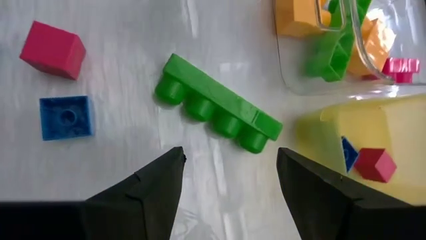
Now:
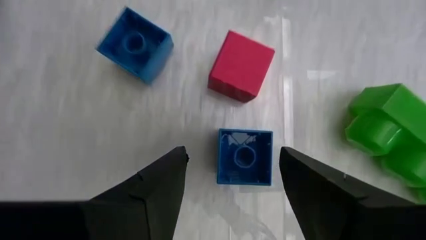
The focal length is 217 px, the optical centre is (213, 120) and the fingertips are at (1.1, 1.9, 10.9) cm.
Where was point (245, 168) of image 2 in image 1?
[69, 125]
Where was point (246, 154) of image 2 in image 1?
[68, 115]
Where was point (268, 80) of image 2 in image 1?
[92, 60]
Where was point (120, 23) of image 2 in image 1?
out of view
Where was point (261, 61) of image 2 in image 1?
[64, 43]
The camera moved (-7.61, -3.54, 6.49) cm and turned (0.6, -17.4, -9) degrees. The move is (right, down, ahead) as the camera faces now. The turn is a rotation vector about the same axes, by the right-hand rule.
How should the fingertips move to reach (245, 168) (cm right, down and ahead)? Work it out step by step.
Match in image 1: (69, 125)
Lens distortion: small
With the camera's turn undone = (69, 125) rotated by (-0.6, 17.4, 9) degrees = (151, 112)
Disparity in x = 151 - 245 = -94 px
Pixels from centre = 151 - 213 = -62 px
Depth = (focal length * move right - pixels from centre * move ahead) / disparity = (217 * (-7.61) - (-62) * 6.49) / (-94) = (-1651.37 - (-402.38)) / (-94) = -1248.99 / (-94) = 13.3 cm
Right of the camera = (x - centre x) * depth / focal length = (245 - 213) * 13.3 / 217 = 2.0 cm
Down from the camera = (y - centre y) * depth / focal length = (168 - 120) * 13.3 / 217 = 2.9 cm
Offset = (right, down, depth) - fingertips = (2.0, 2.9, 13.3) - (1.1, 1.9, 10.9) = (0.9, 1.0, 2.4) cm
Between the fingers? no
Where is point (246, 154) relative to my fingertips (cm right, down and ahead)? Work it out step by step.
Match in image 1: (68, 115)
Lens distortion: small
With the camera's turn undone = (68, 115) rotated by (-0.6, 17.4, 9) degrees = (151, 103)
Disparity in x = 151 - 246 = -95 px
Pixels from centre = 151 - 213 = -62 px
Depth = (focal length * move right - pixels from centre * move ahead) / disparity = (217 * (-7.61) - (-62) * 6.49) / (-95) = (-1651.37 - (-402.38)) / (-95) = -1248.99 / (-95) = 13.1 cm
Right of the camera = (x - centre x) * depth / focal length = (246 - 213) * 13.1 / 217 = 2.0 cm
Down from the camera = (y - centre y) * depth / focal length = (154 - 120) * 13.1 / 217 = 2.1 cm
Offset = (right, down, depth) - fingertips = (2.0, 2.1, 13.1) - (1.1, 1.9, 10.9) = (0.9, 0.2, 2.2) cm
Between the fingers? no
